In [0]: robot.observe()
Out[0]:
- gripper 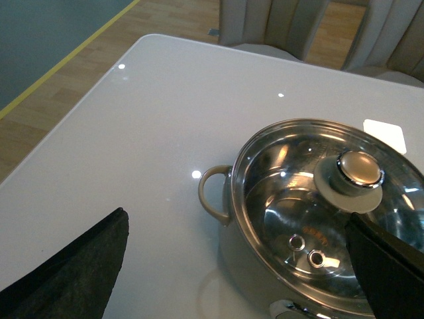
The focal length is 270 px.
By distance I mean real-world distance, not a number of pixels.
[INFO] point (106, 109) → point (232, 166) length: 0.38 m.
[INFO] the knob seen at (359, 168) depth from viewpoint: 0.25 m.
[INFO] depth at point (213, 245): 0.40 m.
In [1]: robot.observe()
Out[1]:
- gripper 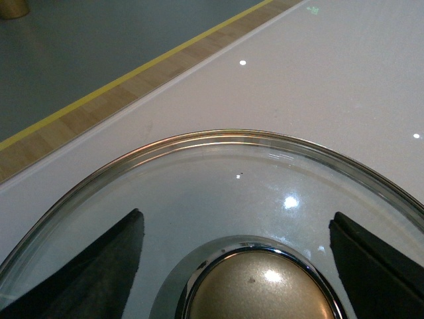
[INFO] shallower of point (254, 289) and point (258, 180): Point (254, 289).
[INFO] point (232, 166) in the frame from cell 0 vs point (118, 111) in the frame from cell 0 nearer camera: Point (232, 166) in the frame from cell 0.
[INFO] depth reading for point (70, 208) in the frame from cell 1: 0.16 m.
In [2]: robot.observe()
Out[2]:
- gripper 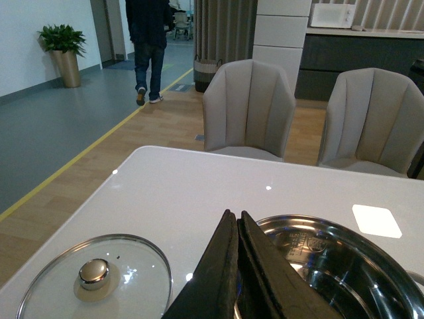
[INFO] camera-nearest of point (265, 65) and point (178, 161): Point (178, 161).
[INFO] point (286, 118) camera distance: 1.32 m.
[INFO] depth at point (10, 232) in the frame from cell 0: 0.39 m.
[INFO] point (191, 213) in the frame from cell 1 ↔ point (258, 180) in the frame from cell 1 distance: 0.05 m.
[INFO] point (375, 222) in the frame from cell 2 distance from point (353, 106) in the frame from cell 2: 0.87 m.
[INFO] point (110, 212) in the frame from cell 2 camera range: 0.63 m.
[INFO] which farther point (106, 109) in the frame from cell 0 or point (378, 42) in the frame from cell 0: Point (378, 42) in the frame from cell 0.
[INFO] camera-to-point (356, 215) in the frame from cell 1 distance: 0.15 m.
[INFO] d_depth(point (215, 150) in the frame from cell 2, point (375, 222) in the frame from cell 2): 0.88 m.
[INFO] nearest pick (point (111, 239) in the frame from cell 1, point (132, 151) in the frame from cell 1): Point (111, 239) in the frame from cell 1.
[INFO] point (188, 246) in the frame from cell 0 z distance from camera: 0.39 m.
